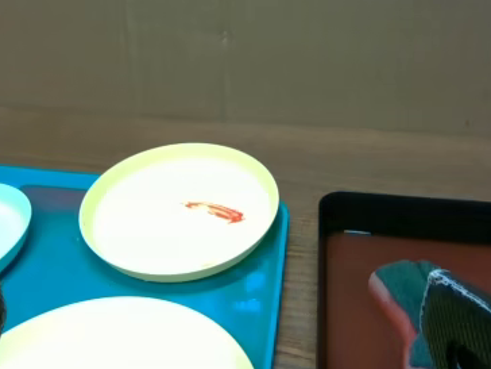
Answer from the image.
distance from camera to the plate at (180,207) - 432 mm.
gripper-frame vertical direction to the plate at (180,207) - Down.
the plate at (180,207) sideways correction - Left 32 mm.
